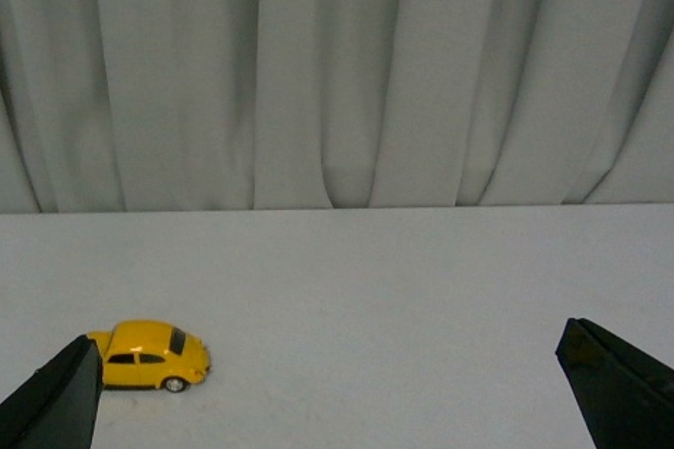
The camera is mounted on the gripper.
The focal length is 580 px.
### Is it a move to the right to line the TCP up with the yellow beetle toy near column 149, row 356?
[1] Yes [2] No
2

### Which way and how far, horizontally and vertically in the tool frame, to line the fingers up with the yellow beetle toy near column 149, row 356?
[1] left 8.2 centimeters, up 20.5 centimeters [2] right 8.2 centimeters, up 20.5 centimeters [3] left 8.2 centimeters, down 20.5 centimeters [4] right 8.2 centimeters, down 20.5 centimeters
3

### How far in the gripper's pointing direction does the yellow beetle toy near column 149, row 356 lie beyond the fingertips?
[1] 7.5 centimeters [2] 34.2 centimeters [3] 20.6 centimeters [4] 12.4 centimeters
3

